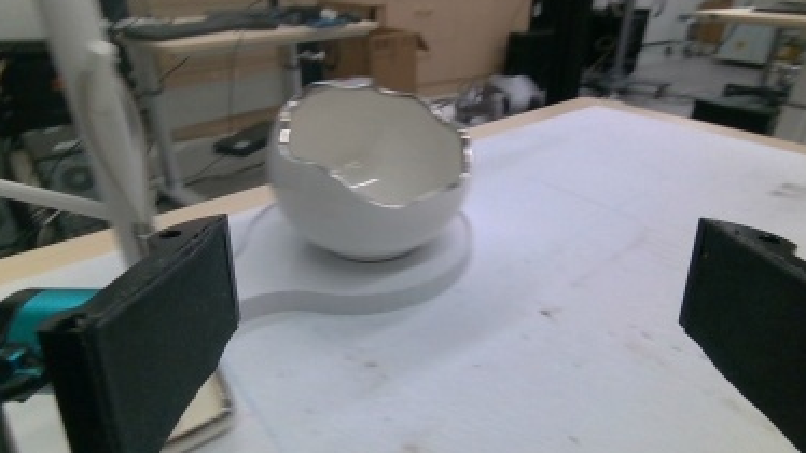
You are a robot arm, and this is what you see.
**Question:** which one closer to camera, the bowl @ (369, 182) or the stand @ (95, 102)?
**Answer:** The stand

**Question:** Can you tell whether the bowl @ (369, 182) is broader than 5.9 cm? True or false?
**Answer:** True

